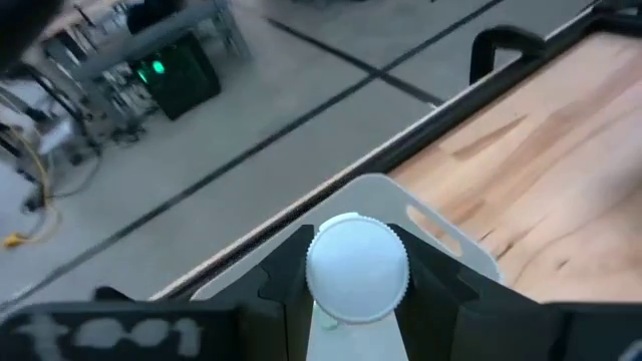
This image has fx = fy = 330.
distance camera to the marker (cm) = not in this picture
distance the spot at (456, 15) to the spot at (321, 168) (cm) = 156
the white-capped pill bottle camera range (cm) = 8
